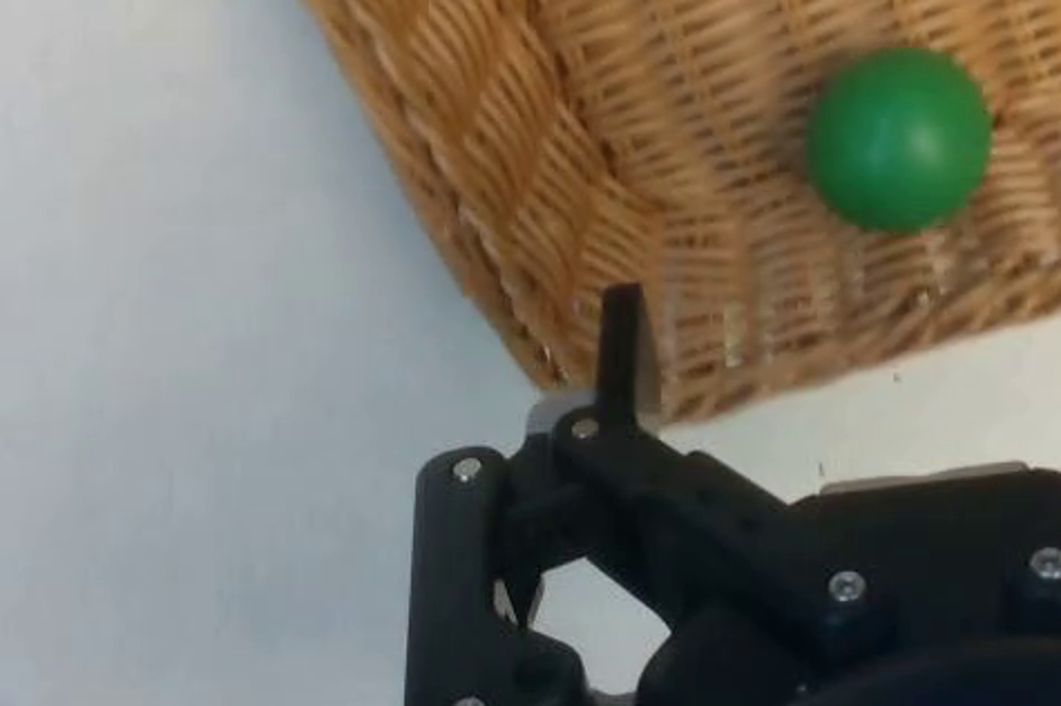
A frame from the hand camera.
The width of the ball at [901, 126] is 1.7 inches.
